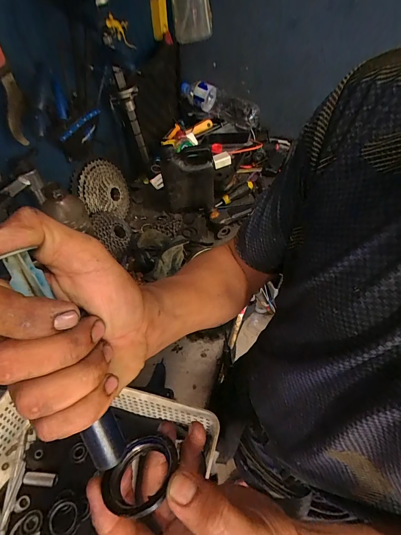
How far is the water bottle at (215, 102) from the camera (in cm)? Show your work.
Endpoints: (181, 86), (258, 122)
Actual size: about 28.2 cm
Apparent size = sqrt((258 - 181)^2 + (122 - 86)^2) = 85 px
Focal length: about 290 px
Distance from the camera = focal length * actual size / apparent size = 290 * 28.2 / 85 = 96.2 cm
